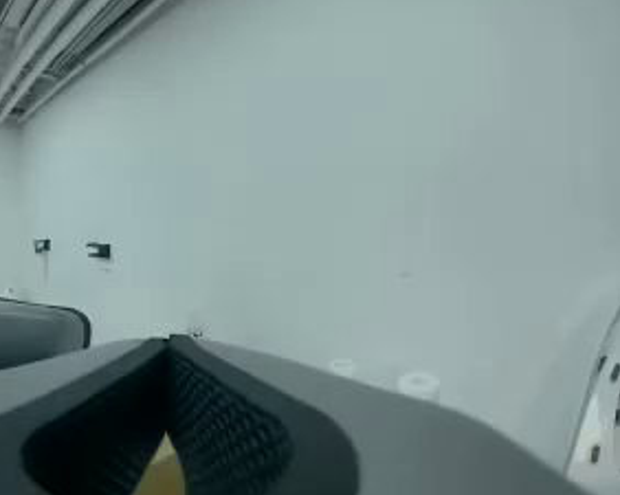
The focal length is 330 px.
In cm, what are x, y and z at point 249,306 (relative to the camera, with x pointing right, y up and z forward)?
(-23.4, -24.3, 136.0)

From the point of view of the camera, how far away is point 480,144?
3.133ft

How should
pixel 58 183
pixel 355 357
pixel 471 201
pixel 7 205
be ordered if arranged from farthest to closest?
pixel 7 205
pixel 58 183
pixel 355 357
pixel 471 201

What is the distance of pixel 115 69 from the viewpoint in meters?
1.73

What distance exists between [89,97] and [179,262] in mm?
1560

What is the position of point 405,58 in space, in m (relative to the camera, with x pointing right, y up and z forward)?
(0.340, 0.576, 1.009)

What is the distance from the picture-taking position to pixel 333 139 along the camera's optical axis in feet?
3.76

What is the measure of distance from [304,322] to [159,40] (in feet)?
5.44

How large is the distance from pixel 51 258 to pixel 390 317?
8.756ft

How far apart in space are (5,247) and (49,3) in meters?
2.68

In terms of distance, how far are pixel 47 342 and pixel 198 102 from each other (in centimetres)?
154.5

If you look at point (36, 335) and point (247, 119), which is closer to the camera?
point (36, 335)

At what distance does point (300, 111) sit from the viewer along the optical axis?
3.899ft

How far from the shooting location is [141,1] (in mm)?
1466

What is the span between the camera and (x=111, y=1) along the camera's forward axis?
1381mm

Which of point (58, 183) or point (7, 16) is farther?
point (58, 183)

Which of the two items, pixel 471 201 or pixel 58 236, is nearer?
pixel 471 201

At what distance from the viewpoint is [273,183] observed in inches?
49.85

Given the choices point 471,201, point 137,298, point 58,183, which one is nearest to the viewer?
point 471,201

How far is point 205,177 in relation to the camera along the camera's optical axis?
1424mm

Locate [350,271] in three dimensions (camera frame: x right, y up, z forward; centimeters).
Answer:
(13.3, -7.9, 116.1)

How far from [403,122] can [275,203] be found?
20.84 inches

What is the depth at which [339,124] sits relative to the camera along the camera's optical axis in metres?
1.13
